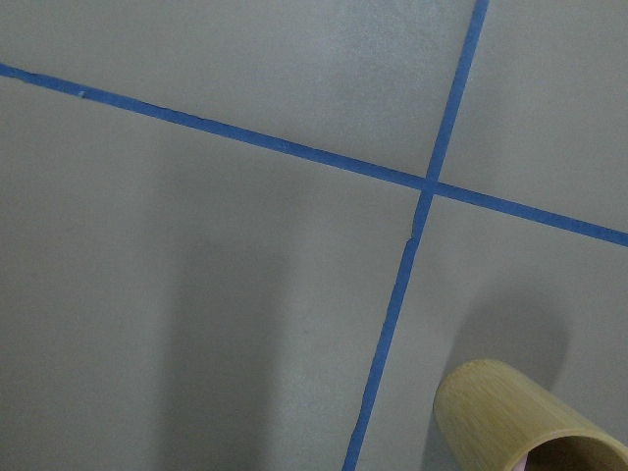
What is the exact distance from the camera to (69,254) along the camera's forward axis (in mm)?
365

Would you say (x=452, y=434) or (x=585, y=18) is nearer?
(x=452, y=434)

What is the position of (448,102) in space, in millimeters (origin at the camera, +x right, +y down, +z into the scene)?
(105, -103, 357)

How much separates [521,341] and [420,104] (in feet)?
0.67

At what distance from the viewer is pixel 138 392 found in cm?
36.6

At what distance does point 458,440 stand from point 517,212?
17.7 cm

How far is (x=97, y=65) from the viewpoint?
1.189 feet

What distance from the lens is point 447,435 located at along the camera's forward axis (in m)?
0.32

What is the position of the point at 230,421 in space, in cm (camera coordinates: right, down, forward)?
(-6.8, 15.1, 36.5)

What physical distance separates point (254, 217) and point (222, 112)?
8.7cm

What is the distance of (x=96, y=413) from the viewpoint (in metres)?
0.37

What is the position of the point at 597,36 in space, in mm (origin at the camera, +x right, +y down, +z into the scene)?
(221, -155, 354)

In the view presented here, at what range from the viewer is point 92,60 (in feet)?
1.19

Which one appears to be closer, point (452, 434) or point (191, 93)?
point (452, 434)

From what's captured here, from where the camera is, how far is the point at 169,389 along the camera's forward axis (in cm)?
36.6

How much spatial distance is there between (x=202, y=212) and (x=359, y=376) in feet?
0.59

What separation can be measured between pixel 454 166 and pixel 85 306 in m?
0.32

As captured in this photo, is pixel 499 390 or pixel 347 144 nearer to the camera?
pixel 499 390

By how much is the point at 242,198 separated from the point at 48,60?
0.630 ft

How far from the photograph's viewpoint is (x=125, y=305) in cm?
36.5

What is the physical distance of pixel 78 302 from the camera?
36.6 centimetres
